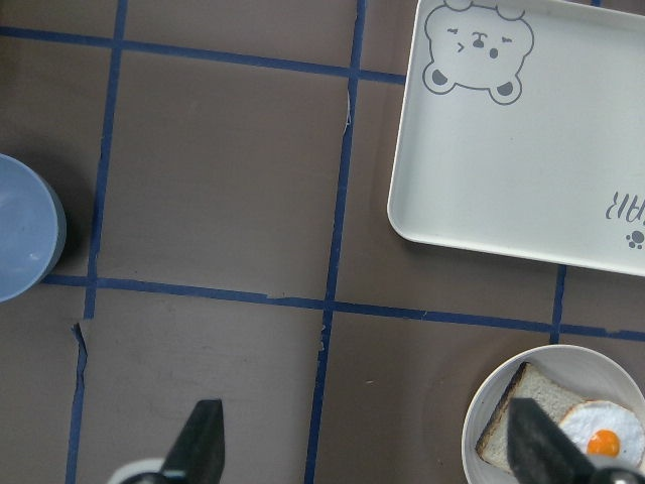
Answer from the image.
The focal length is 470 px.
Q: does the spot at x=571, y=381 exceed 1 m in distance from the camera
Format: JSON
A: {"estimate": false}
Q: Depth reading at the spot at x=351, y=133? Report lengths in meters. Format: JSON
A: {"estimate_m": 0.480}
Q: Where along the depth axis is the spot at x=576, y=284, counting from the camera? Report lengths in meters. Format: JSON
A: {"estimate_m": 0.492}
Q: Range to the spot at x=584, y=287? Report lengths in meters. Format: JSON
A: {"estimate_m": 0.493}
